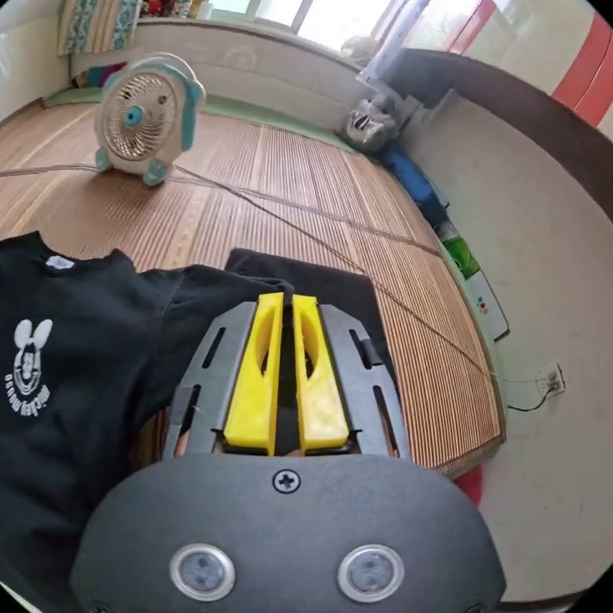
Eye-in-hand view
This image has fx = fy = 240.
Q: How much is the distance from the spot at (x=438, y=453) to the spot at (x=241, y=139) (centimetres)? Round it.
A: 134 cm
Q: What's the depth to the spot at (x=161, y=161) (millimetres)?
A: 497 mm
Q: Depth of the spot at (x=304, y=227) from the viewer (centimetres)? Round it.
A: 66 cm
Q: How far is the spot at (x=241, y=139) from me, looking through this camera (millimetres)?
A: 874 mm
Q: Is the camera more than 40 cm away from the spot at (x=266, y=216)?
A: yes
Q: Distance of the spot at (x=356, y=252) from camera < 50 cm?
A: no
